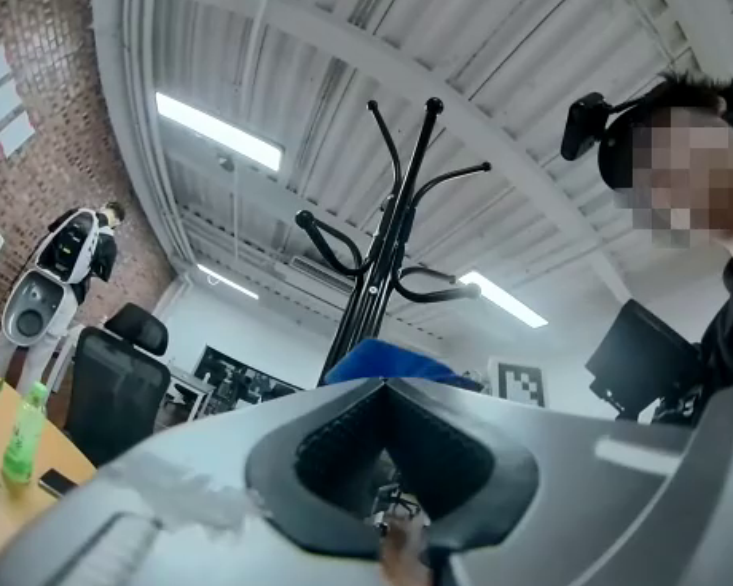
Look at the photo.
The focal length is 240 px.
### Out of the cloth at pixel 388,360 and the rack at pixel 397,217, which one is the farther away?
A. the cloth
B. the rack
B

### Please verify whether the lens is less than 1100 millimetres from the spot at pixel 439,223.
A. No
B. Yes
A

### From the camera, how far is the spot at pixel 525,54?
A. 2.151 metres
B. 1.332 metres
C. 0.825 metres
C

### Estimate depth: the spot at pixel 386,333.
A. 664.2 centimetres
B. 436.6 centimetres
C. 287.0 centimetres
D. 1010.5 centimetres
B

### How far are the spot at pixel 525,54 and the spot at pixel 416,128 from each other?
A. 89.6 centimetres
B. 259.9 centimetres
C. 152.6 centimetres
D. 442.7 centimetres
A

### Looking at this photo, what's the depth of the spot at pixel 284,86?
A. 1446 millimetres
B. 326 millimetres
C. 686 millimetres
A

